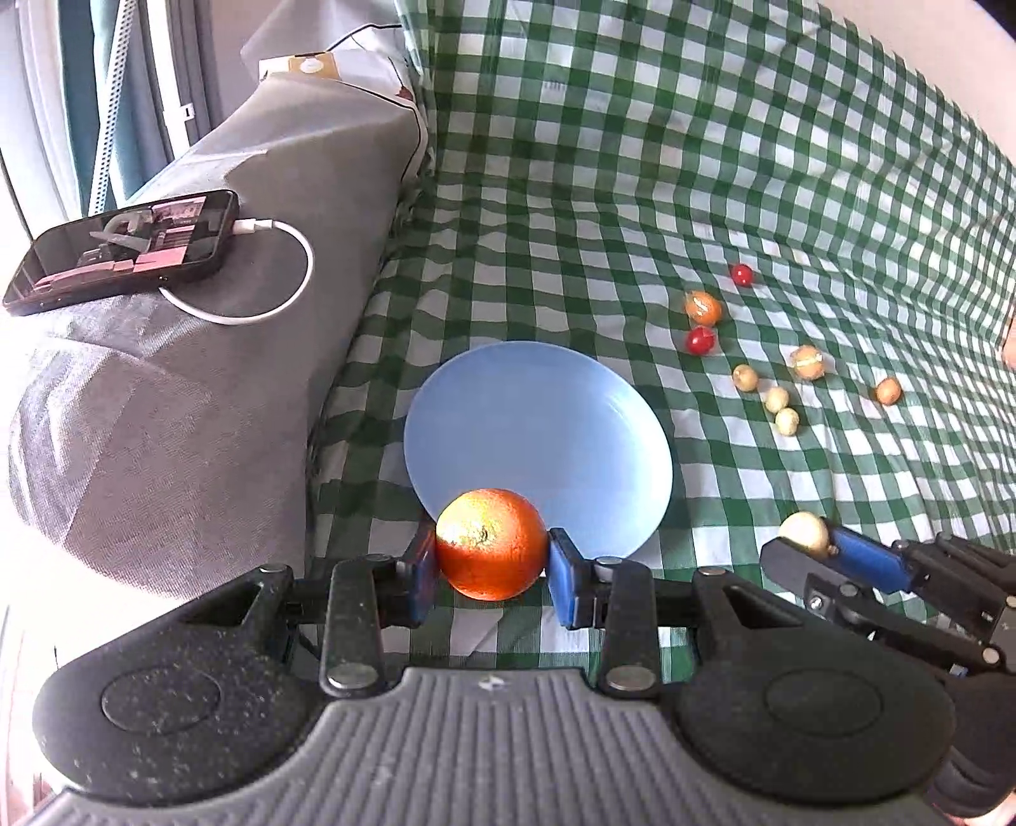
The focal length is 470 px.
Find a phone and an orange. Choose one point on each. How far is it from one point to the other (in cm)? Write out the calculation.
Phone: at (125, 249), depth ≈ 18.6 cm
Orange: at (490, 544), depth ≈ 12.8 cm
Difference in the image plane ≈ 23.8 cm
Depth difference = 18.6 − 12.8 = 5.8 cm
Straight-line distance = √(difference in the image plane² + depth difference²) = √(23.8² + 5.8²) = 24.5 cm
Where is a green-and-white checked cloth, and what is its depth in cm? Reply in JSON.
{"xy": [636, 192], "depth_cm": 58.1}
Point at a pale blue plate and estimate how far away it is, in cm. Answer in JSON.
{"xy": [541, 433], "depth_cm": 35.4}
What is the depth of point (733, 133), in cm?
51.1
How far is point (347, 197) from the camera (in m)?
0.32
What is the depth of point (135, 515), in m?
0.15
